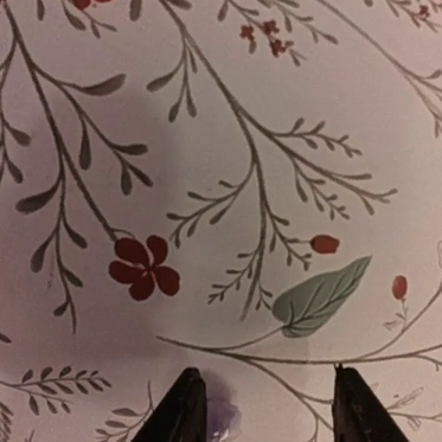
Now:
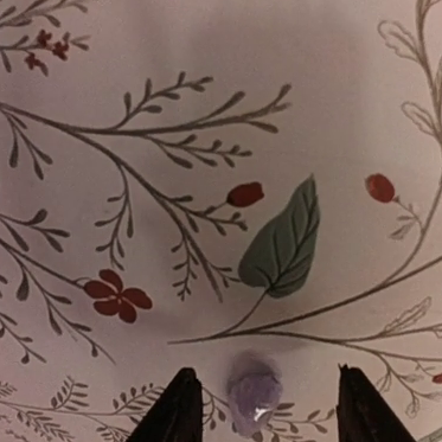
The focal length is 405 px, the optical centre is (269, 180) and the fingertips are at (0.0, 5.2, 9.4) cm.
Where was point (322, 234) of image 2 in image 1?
[350, 301]
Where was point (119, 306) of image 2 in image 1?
[139, 278]
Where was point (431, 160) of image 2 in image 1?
[433, 284]
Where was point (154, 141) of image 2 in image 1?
[294, 166]
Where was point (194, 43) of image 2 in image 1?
[369, 126]
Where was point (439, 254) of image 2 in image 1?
[401, 352]
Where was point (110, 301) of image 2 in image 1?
[134, 269]
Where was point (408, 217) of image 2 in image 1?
[401, 316]
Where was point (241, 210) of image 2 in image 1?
[313, 253]
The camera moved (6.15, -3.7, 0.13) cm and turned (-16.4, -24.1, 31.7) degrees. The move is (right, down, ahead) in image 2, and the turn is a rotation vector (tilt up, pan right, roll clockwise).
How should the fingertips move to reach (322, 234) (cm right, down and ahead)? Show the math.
In image 1: (350, 301)
Lens distortion: small
With the camera's turn undone = (350, 301) rotated by (16.4, 24.1, -31.7) degrees = (576, 74)
Shift in x = 576 - 322 = 254 px
Pixels from centre = 576 - 269 = 307 px
Depth = (focal length * move right - pixels from centre * move ahead) / shift = (405 * 6.15 - 307 * 0.13) / 254 = (2490.75 - 39.91) / 254 = 2450.84 / 254 = 9.6 cm
Right of the camera = (x - centre x) * depth / focal length = (322 - 269) * 9.6 / 405 = 1.3 cm
Down from the camera = (y - centre y) * depth / focal length = (234 - 180) * 9.6 / 405 = 1.3 cm
Offset = (right, down, depth) - fingertips = (1.3, 1.3, 9.6) - (0.0, 5.2, 9.4) = (1.3, -3.9, 0.2) cm
If I closed now, would that point be between the fingertips? no
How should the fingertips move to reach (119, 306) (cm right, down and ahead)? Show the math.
In image 1: (139, 278)
Lens distortion: noticeable, but triangulation still works here
With the camera's turn undone = (139, 278) rotated by (16.4, 24.1, -31.7) degrees = (344, 168)
Shift in x = 344 - 119 = 225 px
Pixels from centre = 344 - 269 = 75 px
Depth = (focal length * move right - pixels from centre * move ahead) / shift = (405 * 6.15 - 75 * 0.13) / 225 = (2490.75 - 9.75) / 225 = 2481 / 225 = 11.0 cm
Right of the camera ≈ -4.4 cm
Down from the camera ≈ 3.7 cm
Offset = (right, down, depth) - fingertips = (-4.4, 3.7, 11.0) - (0.0, 5.2, 9.4) = (-4.4, -1.5, 1.6) cm
If I closed now, would that point be between the fingertips? no
